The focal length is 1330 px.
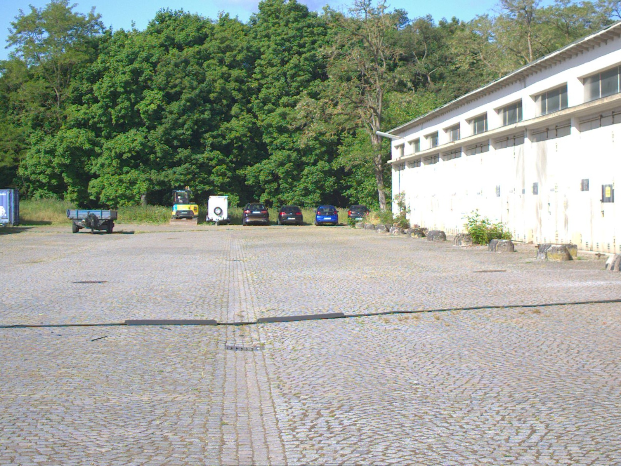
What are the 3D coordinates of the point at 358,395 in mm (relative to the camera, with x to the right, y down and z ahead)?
(390, 1299, 10736)

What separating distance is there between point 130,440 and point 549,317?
9025mm

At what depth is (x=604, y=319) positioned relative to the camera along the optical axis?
54.0 ft

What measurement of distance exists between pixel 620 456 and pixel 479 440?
106cm

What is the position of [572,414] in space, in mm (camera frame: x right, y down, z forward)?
(1870, 1286, 9515)

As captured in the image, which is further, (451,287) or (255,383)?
(451,287)

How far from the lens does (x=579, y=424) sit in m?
9.01

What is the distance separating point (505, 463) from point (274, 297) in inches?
565

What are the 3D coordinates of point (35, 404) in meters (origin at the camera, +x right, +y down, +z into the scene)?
(-2.13, 1.32, 10.29)

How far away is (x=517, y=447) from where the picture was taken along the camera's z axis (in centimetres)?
828

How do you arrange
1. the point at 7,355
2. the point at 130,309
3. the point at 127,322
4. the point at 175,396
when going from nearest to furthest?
the point at 175,396 → the point at 7,355 → the point at 127,322 → the point at 130,309

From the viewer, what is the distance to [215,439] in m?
8.90

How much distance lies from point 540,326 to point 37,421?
7799mm

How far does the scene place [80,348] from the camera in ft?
47.0

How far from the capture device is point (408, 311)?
18.4 metres

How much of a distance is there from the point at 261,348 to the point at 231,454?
722cm

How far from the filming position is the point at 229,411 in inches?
400

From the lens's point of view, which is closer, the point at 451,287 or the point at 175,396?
the point at 175,396

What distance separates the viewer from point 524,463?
7.86m

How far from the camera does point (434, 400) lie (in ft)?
33.8

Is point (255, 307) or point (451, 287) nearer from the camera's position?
point (255, 307)

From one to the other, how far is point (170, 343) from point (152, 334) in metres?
0.97

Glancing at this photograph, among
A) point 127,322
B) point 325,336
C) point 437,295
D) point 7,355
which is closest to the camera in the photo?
point 7,355
